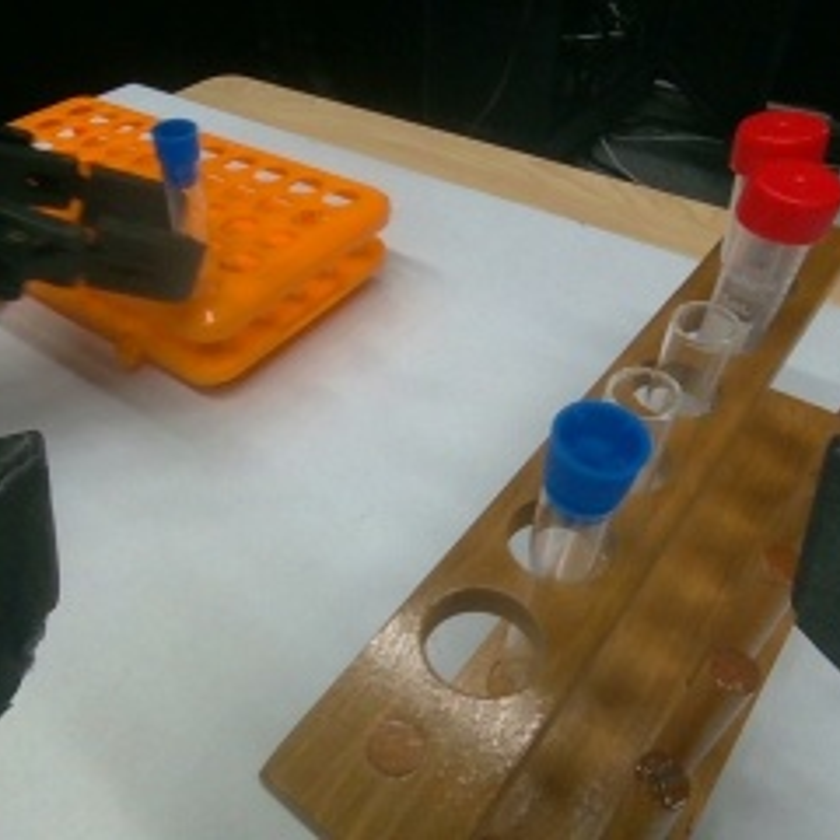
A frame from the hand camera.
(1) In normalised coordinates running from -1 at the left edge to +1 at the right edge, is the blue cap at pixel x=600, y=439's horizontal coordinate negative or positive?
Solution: positive
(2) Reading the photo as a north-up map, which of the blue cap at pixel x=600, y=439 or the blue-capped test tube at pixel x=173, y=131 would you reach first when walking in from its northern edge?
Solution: the blue-capped test tube
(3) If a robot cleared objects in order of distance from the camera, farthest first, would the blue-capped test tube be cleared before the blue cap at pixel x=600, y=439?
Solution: yes
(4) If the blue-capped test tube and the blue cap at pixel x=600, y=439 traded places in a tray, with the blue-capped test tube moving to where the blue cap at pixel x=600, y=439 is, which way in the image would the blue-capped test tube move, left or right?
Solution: right
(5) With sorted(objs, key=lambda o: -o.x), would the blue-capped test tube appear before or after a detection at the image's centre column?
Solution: after
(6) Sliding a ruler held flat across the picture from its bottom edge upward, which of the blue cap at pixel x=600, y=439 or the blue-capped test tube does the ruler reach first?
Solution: the blue cap
